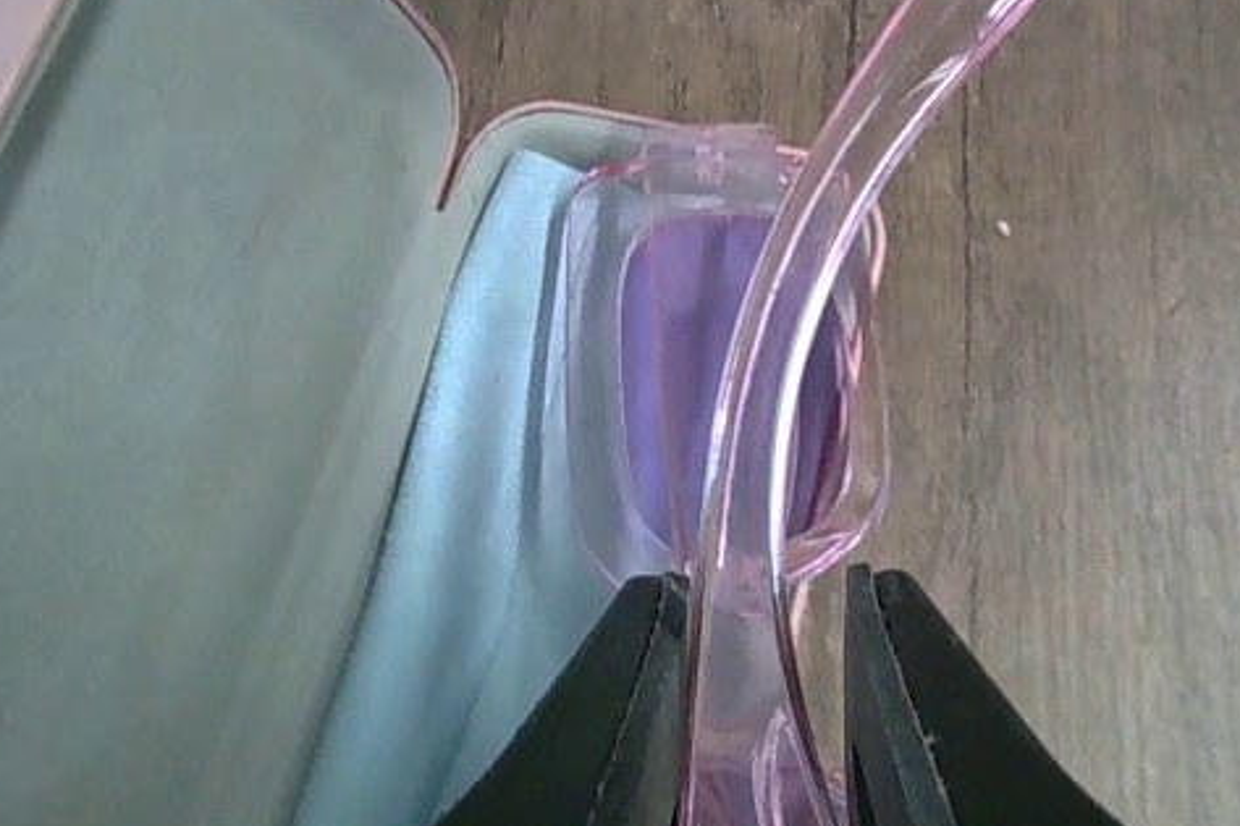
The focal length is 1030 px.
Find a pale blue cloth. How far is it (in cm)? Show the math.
Position in the image: (483, 599)
Opposite edges: (392, 514), (601, 576)
Size in the image = √((601 − 392)² + (576 − 514)²) = 218 px
Real size ≈ 3.2 cm
Depth = focal length × real size / size in the image = 1030 × 3.2 / 218 = 15.1 cm
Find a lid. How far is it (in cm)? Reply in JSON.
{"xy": [187, 127], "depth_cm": 11.1}
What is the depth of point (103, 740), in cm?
11.0
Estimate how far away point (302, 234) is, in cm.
13.2
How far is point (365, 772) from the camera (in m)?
0.139
